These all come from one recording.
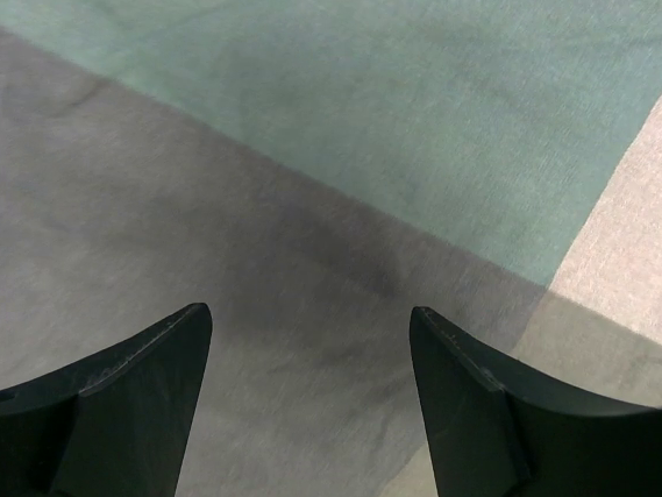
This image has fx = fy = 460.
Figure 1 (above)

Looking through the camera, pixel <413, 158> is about 15.1 cm away.
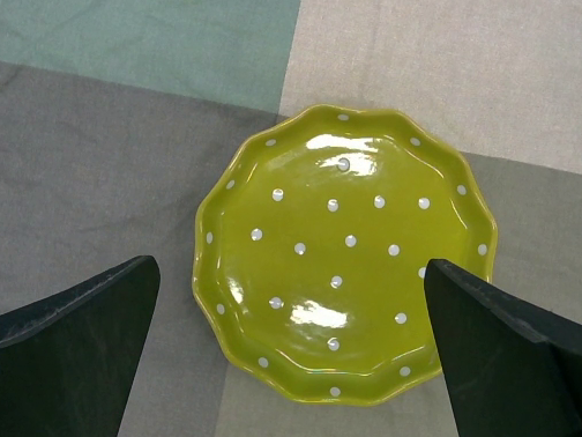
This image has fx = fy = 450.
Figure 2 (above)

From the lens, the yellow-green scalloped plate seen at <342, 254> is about 29.6 cm away.
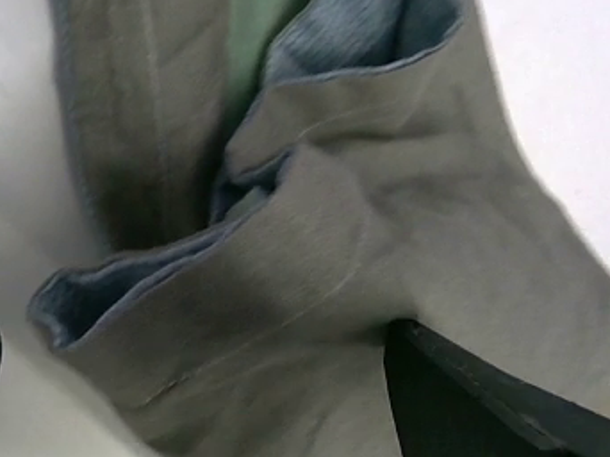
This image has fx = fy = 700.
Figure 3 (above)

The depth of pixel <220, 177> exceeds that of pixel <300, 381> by 3.6 cm.
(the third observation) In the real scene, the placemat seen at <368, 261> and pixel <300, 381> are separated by 3.2 cm, point to point.
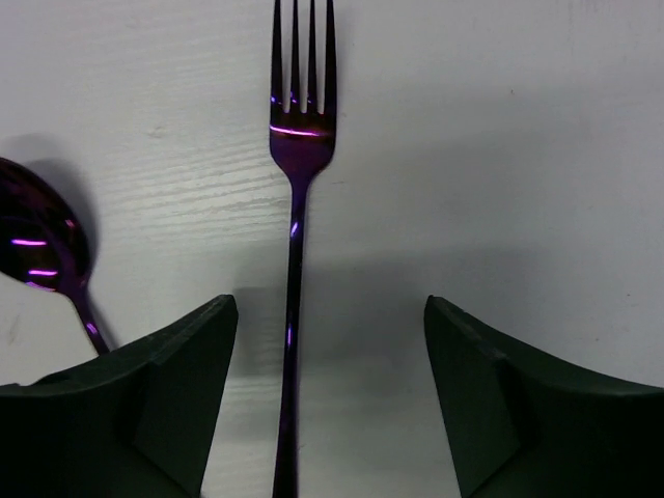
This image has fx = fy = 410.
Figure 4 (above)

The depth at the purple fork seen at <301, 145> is 14.8 cm.
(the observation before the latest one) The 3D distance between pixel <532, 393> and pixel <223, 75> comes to 12.8 cm.
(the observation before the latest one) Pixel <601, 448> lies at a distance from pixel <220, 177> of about 13.3 cm.
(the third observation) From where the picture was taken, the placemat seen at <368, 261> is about 15.2 cm away.
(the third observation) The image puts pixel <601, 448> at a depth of 8.1 cm.
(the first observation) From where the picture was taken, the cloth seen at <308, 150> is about 14.9 cm away.
